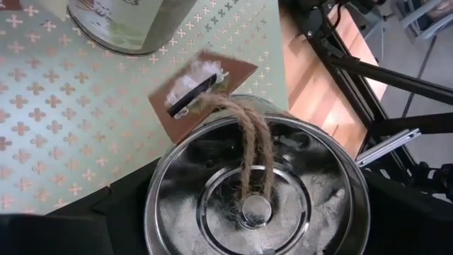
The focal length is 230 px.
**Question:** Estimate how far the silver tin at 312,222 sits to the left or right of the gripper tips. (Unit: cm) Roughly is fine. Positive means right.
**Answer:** +2

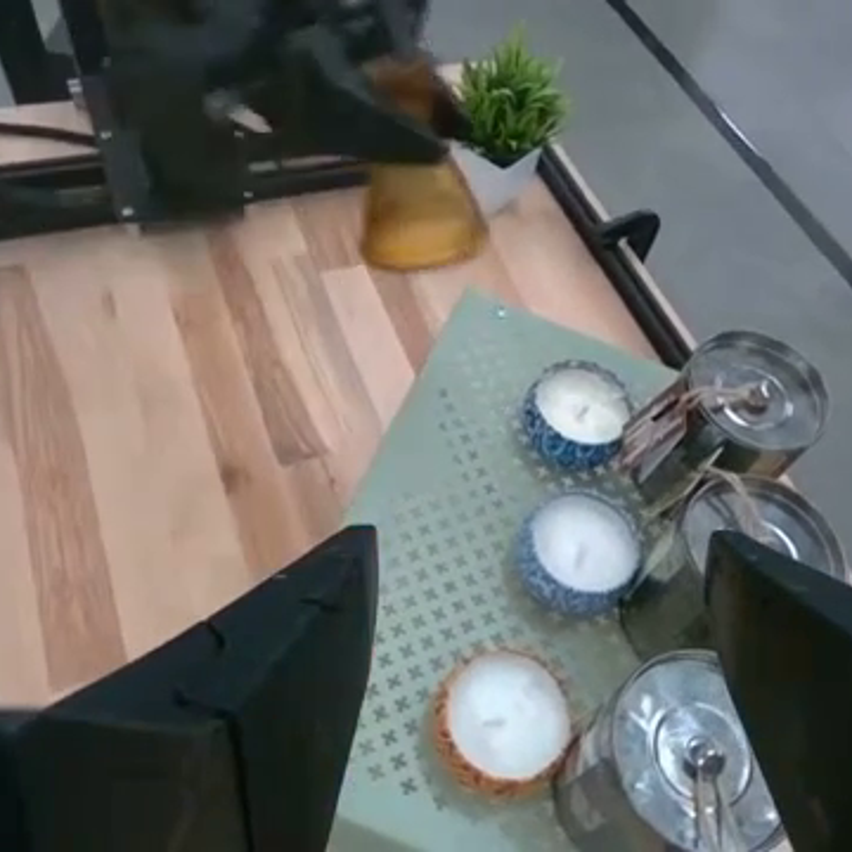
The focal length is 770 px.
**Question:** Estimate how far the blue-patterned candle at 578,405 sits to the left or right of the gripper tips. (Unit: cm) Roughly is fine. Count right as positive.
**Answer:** +5

